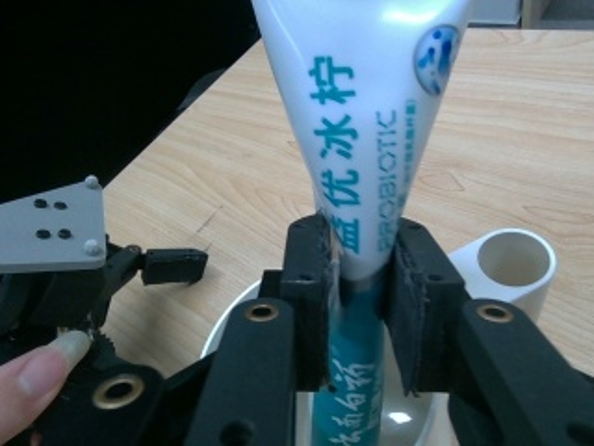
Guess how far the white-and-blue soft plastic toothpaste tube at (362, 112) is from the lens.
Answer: 68 mm
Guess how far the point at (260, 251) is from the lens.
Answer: 286 mm
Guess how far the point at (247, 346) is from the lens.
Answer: 63 mm
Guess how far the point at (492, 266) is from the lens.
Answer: 120 mm
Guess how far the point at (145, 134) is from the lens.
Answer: 1503 mm
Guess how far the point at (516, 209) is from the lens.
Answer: 234 mm
